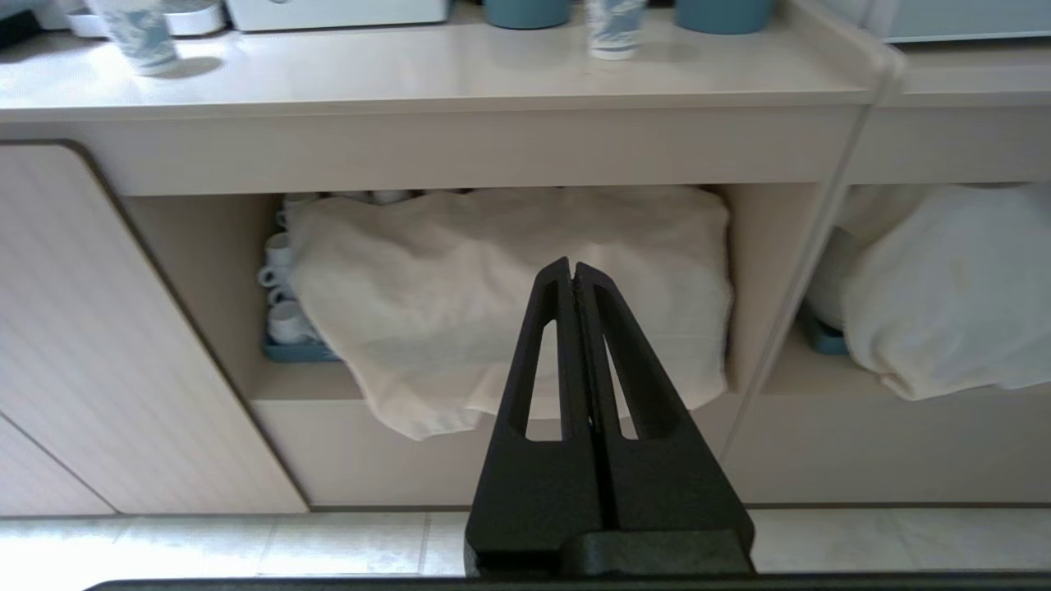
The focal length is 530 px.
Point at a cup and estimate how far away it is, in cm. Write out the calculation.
Pixel: (608, 43)
Endpoints: (588, 29), (640, 29)
Size in pixels = 640 − 588 = 52 px
Real size ≈ 5.6 cm
Distance from the camera = focal length × real size / size in pixels = 530 × 5.6 / 52 = 57.1 cm
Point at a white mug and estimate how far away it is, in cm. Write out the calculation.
Pixel: (290, 329)
Endpoints: (293, 301), (293, 344)
Size in pixels = 344 − 301 = 43 px
Real size ≈ 7.3 cm
Distance from the camera = focal length × real size / size in pixels = 530 × 7.3 / 43 = 90.0 cm
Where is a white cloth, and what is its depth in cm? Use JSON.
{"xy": [414, 272], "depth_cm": 83.5}
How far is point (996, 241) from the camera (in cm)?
75.6
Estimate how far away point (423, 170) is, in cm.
58.0
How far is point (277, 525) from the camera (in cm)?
111.0
